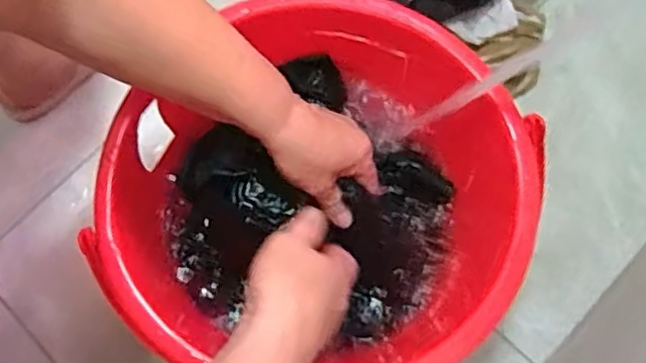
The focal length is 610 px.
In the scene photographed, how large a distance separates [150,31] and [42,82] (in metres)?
0.445

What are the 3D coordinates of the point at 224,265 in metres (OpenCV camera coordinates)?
(-0.099, 0.083, 0.605)

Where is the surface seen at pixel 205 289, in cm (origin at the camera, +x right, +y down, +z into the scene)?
(-11.6, 10.6, 59.8)

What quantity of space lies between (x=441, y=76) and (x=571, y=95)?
408mm

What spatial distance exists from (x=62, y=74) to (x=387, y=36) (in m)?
0.462

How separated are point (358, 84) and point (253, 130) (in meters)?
0.184

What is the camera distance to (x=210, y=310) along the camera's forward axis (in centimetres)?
59.3

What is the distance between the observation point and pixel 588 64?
910mm

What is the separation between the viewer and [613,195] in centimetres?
86.5

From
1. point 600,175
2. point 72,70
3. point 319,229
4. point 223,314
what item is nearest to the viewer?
point 319,229

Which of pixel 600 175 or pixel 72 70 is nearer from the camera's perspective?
pixel 72 70

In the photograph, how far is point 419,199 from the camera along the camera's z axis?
0.635 meters

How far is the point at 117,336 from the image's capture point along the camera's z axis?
0.800m

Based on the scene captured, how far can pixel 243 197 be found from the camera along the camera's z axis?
55.3 centimetres

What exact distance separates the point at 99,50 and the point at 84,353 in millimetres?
520

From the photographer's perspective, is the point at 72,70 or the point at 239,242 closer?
the point at 239,242

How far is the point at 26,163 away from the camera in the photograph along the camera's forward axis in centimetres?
82.6

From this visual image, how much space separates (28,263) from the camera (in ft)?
2.655

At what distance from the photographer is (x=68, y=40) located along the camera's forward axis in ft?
1.291

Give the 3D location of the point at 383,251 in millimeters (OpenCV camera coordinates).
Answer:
(57, 67, 607)

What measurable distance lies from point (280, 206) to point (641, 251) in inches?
21.05

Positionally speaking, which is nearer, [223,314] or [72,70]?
[223,314]

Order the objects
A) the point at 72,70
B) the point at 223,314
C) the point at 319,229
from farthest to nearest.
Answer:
the point at 72,70 → the point at 223,314 → the point at 319,229
